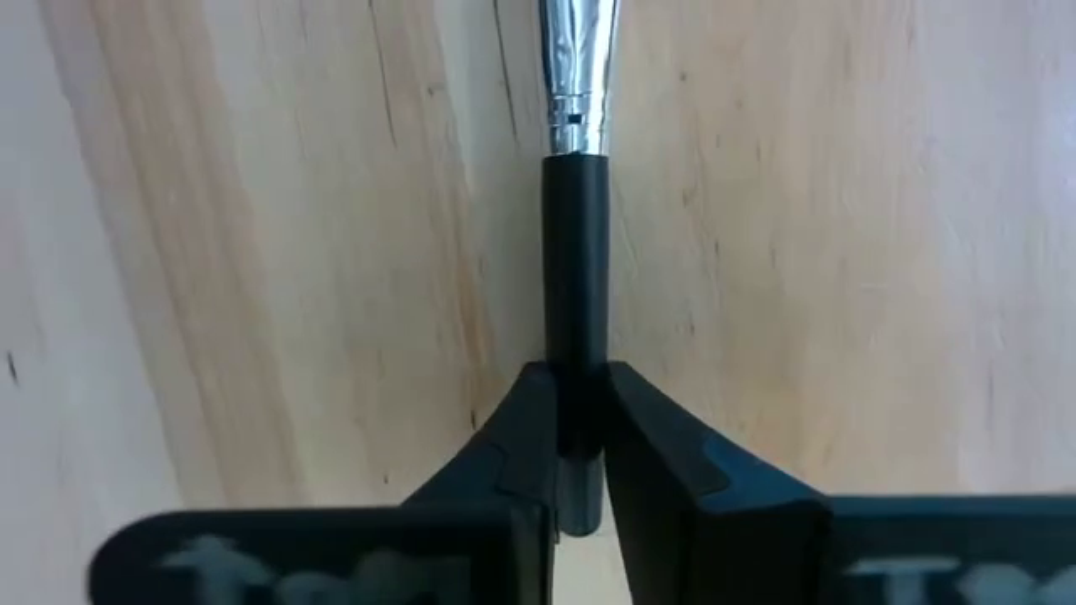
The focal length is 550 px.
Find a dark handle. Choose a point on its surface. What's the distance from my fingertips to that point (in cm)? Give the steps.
Where the fingertips would meet: pixel (588, 391), depth ≈ 10.9 cm
Dark handle: pixel (574, 173), depth ≈ 9.1 cm
Forward = object depth − fingertip depth = 9.1 − 10.9 = -1.8 cm
Right of the fingertips ≈ -0.4 cm
Down from the fingertips ≈ -3.9 cm
Distance = √(forward² + right² + down²) = √((-1.8)² + (-0.4)² + (-3.9)²) = 4.3 cm
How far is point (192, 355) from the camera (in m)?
0.10
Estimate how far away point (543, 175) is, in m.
0.09
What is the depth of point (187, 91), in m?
0.10
